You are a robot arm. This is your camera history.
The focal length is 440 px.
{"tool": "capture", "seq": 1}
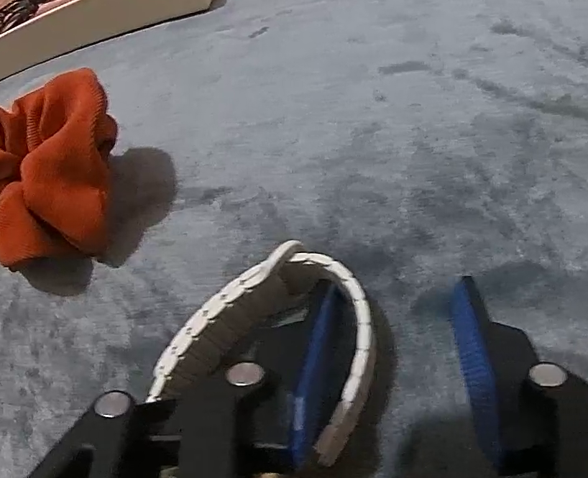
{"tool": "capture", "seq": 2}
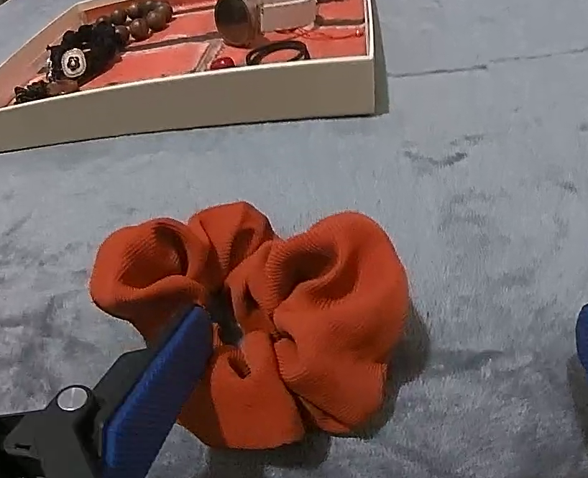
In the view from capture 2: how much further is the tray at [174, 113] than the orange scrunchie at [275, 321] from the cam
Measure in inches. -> 4.7 inches
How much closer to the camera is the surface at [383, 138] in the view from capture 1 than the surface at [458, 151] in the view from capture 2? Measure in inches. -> 2.0 inches
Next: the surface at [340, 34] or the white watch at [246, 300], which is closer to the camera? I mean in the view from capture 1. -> The white watch at [246, 300]
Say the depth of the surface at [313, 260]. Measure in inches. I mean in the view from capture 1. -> 4.6 inches
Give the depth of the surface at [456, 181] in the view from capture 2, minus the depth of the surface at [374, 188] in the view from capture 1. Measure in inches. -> 1.8 inches
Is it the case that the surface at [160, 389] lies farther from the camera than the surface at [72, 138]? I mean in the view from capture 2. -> No
